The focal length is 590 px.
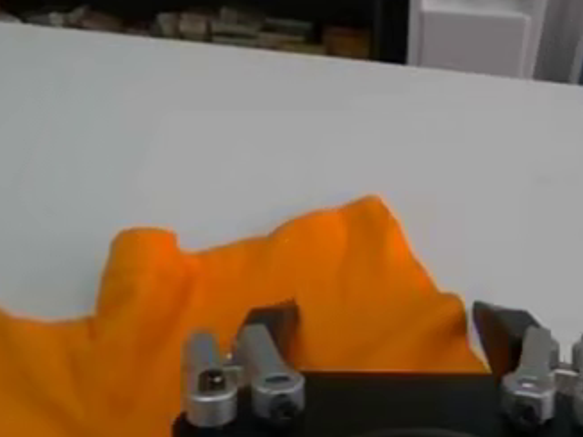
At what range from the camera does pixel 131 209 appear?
0.292 m

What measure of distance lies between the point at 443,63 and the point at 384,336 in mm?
1239

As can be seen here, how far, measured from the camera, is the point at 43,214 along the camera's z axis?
0.966ft

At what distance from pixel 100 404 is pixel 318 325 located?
0.264 feet

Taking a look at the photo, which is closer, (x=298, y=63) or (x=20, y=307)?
(x=20, y=307)

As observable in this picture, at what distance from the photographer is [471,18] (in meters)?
1.247

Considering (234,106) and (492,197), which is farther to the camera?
(234,106)

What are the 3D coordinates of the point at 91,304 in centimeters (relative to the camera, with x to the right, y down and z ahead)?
(-8.0, 3.4, 24.9)

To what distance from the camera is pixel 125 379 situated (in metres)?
0.221

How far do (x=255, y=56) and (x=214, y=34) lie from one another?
1.440 metres

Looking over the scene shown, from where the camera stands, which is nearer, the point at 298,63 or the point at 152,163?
the point at 152,163

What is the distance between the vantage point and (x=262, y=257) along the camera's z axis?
256 mm

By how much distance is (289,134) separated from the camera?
0.329 meters

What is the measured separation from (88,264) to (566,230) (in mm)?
212

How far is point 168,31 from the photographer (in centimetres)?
182.2

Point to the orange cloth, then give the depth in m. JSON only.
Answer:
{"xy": [264, 279], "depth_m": 0.249}

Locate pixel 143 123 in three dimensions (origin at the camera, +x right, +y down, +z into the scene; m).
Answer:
(-0.085, -0.055, 0.348)

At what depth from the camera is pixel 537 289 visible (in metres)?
0.231
